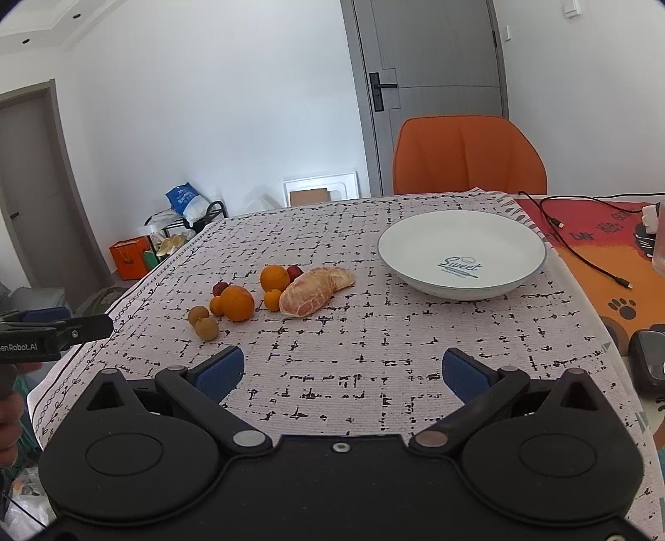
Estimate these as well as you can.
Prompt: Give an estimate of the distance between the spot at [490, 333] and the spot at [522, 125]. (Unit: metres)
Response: 1.587 metres

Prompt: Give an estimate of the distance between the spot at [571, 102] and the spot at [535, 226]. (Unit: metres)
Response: 0.915 metres

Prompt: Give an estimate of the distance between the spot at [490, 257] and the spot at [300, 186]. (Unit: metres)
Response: 1.658 metres

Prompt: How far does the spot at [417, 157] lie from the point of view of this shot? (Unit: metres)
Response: 0.795 metres

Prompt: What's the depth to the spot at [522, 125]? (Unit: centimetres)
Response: 131.7 centimetres

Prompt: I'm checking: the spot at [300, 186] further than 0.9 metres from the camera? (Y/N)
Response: Y

